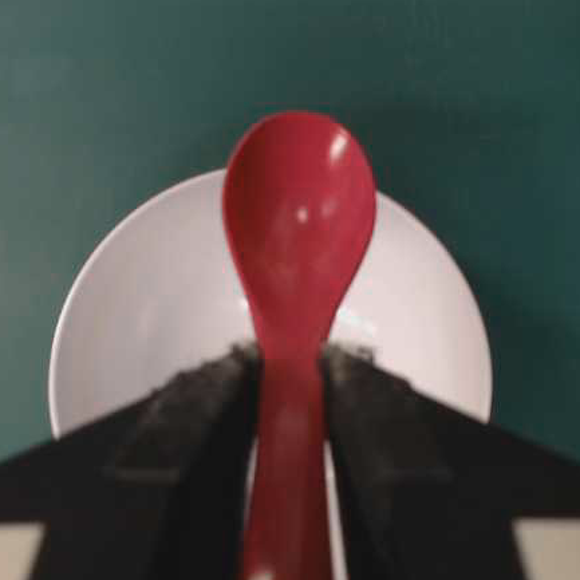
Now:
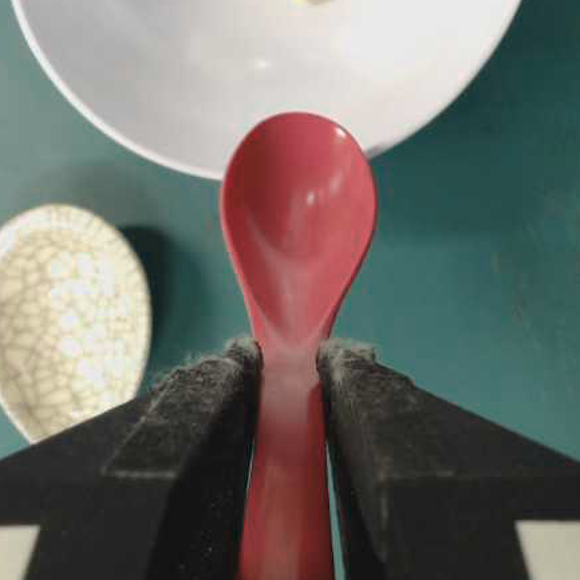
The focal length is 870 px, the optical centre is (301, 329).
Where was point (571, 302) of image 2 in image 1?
out of view
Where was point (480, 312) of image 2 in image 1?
out of view
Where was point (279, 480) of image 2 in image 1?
moved
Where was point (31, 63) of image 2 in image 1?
[46, 411]
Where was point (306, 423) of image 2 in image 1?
moved
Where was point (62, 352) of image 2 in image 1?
out of view
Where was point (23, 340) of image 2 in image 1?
out of view
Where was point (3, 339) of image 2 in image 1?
out of view
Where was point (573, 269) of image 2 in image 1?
out of view
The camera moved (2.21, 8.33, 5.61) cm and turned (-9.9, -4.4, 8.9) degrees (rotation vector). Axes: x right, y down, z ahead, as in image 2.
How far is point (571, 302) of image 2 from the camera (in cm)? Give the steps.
Match in image 1: out of view, so can't triangulate
Depth ≈ 30.7 cm
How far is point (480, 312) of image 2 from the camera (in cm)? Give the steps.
Match in image 1: out of view, so can't triangulate
Depth ≈ 31.1 cm
